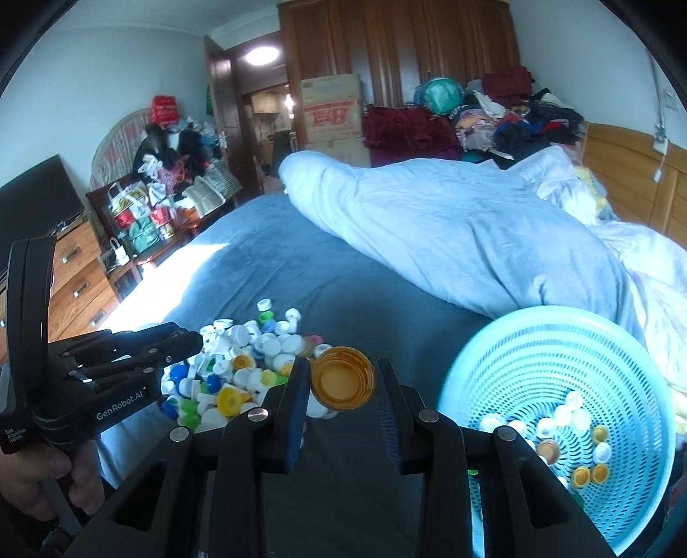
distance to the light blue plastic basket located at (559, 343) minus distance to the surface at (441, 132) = -102 cm
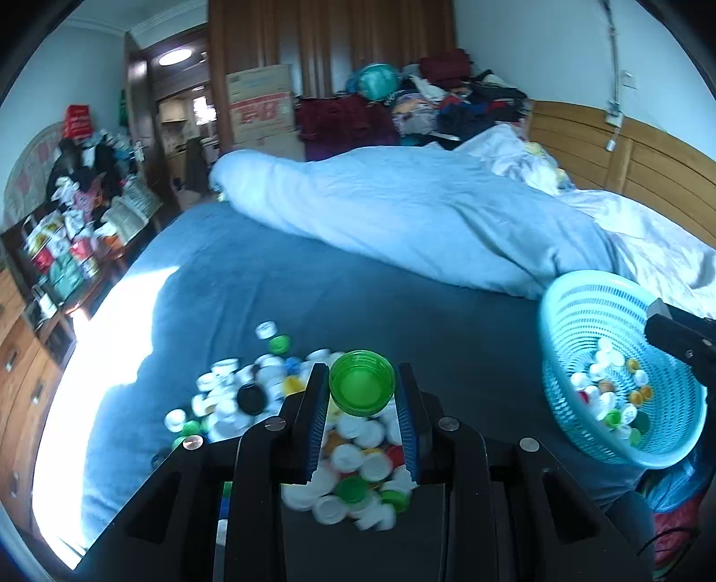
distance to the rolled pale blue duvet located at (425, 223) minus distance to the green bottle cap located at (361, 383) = 53 cm
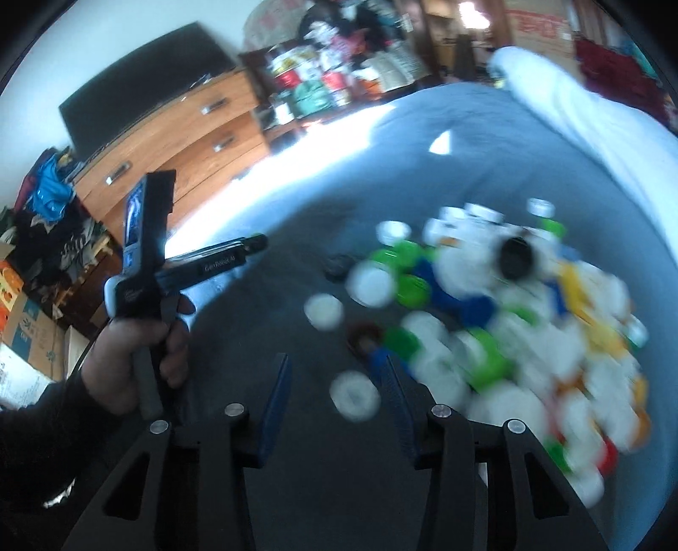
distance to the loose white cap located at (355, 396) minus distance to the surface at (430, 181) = -15 cm
